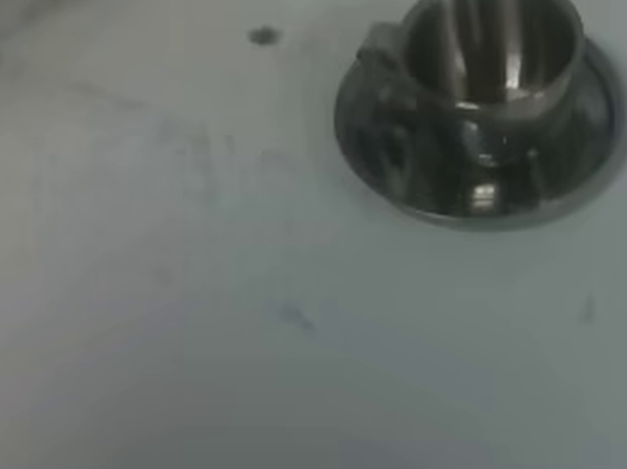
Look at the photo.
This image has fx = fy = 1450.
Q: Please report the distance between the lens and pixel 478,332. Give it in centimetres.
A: About 42.6 centimetres.
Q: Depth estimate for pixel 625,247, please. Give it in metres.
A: About 0.440 metres.
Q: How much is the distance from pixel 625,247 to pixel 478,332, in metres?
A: About 0.055 metres.
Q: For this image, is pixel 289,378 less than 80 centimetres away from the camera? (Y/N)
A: Y.
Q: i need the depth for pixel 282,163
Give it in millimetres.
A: About 479 millimetres.
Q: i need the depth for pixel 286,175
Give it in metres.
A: About 0.474 metres.
